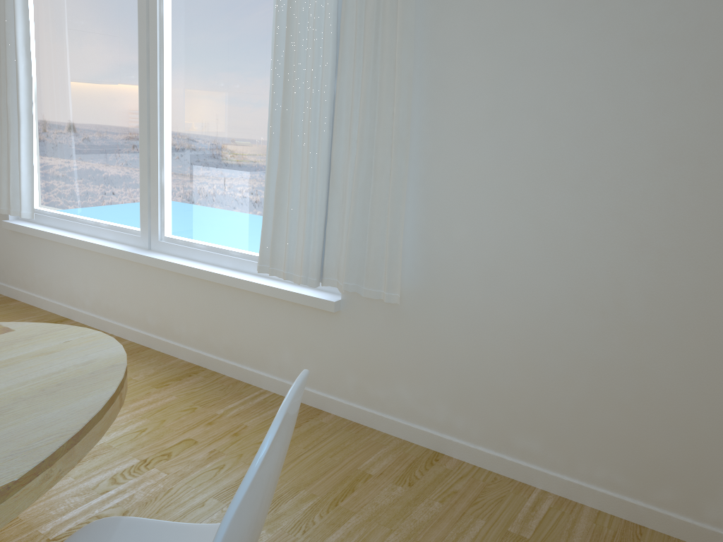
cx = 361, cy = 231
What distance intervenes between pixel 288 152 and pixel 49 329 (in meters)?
1.29

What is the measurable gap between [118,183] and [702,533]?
3279 mm

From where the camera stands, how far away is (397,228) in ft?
8.12

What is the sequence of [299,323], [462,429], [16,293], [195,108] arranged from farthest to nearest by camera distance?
[16,293] → [195,108] → [299,323] → [462,429]

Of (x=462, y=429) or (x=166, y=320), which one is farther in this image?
(x=166, y=320)

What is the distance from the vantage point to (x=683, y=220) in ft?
6.52

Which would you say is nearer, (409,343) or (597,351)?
(597,351)

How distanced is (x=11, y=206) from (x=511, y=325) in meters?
3.23

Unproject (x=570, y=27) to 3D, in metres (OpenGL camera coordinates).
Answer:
(0.70, 0.69, -2.10)

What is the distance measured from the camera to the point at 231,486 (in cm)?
227

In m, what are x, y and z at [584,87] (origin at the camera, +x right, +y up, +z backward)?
(0.75, 0.48, -2.10)

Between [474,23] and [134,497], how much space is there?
2072 millimetres

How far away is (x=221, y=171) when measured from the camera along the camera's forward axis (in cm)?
320

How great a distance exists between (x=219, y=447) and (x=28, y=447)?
58.8 inches

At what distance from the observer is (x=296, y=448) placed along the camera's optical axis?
255 centimetres

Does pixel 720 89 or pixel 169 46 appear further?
pixel 169 46

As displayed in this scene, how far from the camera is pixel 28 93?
12.6ft

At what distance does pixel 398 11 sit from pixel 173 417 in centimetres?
195

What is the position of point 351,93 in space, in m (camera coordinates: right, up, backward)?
(-0.04, 0.56, -2.52)

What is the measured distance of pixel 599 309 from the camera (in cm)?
217

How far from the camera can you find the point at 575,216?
217 cm

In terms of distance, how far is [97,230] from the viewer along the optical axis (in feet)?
12.4

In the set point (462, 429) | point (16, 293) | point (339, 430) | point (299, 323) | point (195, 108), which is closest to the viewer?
point (462, 429)
